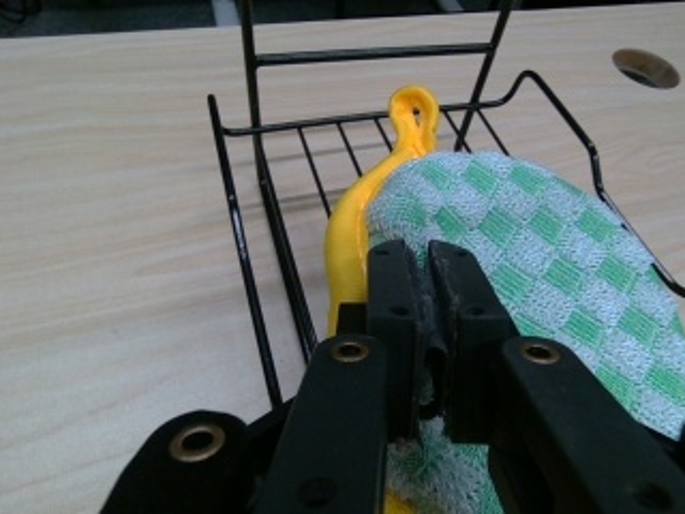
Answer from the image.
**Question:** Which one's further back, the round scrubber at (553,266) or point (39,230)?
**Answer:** Of the round scrubber at (553,266) and point (39,230), the one farther from the camera is point (39,230).

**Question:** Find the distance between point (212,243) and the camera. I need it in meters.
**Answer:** Measured from the camera, point (212,243) is 0.207 meters away.

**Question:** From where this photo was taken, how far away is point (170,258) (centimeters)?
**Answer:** The estimated depth of point (170,258) from the camera is 20.1 centimeters.

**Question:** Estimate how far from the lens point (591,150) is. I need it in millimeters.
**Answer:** Point (591,150) is at a depth of 180 millimeters.

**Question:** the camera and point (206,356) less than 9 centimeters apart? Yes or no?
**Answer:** no

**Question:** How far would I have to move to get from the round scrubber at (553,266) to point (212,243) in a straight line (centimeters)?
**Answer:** The 3D distance between the round scrubber at (553,266) and point (212,243) comes to 14.0 centimeters.

